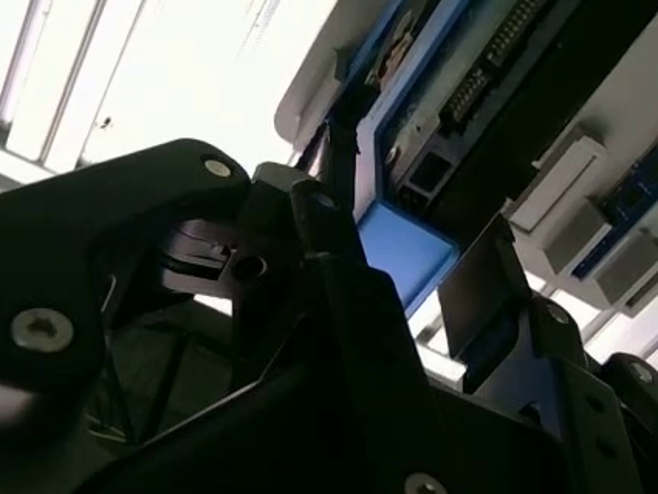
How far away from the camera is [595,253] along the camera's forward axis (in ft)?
0.920

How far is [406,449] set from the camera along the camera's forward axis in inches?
2.63

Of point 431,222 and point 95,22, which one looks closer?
point 431,222

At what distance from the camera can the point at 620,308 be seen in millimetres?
298

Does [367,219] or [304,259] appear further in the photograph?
[367,219]

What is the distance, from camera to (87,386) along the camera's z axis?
6.4 cm

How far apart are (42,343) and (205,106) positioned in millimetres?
232

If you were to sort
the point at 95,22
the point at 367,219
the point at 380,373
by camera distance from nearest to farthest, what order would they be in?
the point at 380,373
the point at 367,219
the point at 95,22

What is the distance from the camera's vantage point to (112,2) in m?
0.260

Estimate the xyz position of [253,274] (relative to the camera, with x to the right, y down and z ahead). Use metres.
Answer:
(-0.013, 0.005, 0.107)

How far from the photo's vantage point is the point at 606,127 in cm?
27.0

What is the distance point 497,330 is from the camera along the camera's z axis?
124 millimetres

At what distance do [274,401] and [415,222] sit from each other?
0.200ft

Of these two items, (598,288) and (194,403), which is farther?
(194,403)

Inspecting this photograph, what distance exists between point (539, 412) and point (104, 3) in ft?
0.805

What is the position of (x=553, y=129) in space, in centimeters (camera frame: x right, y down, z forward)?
(4.4, -2.3, 11.8)

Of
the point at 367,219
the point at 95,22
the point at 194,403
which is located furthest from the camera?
the point at 194,403

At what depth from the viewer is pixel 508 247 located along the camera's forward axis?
0.137 m

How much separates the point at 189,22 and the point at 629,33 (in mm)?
201

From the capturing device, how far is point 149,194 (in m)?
0.093

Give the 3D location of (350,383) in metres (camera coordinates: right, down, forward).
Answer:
(0.003, 0.016, 0.072)

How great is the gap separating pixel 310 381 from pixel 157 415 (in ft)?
4.344

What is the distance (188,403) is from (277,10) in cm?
130.4
